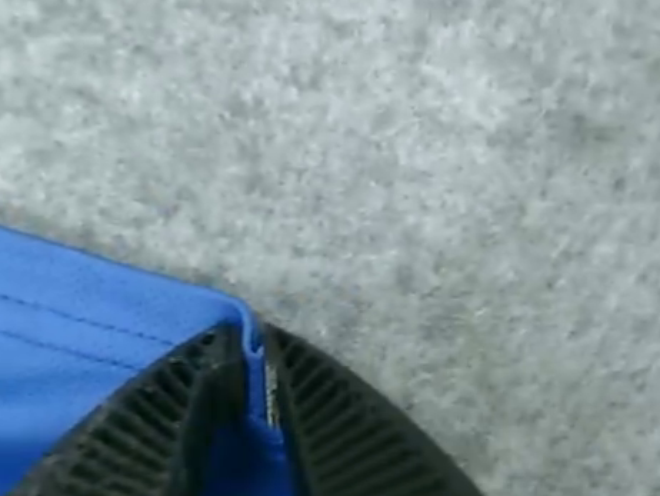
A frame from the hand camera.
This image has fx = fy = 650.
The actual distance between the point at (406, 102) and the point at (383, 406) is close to 5.3 centimeters.
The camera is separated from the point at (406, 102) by 11.6 centimeters.
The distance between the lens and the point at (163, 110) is 11.2 centimeters.
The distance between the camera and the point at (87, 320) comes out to 11.4 centimeters.
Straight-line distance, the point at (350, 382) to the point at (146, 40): 6.8 centimeters.
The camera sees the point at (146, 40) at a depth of 11.0 centimeters.
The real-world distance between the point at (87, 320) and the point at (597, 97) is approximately 10.0 centimeters.
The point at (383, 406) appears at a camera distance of 10.4 centimeters.
